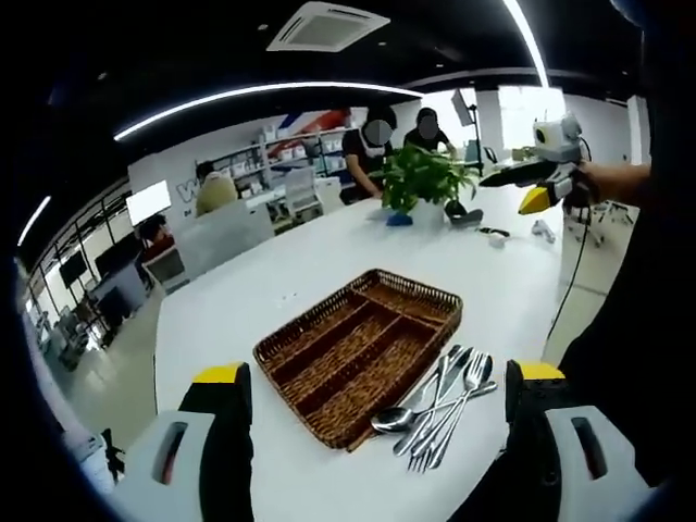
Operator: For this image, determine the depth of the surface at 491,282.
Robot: Roughly 52.1 centimeters
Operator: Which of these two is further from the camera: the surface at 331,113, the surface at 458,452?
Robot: The surface at 331,113
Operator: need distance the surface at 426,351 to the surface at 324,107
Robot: Roughly 576.9 centimeters
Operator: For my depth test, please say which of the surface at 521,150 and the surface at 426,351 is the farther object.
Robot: The surface at 521,150
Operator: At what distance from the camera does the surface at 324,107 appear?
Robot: Roughly 439.2 centimeters
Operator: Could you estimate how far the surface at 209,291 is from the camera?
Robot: Roughly 72.0 centimeters
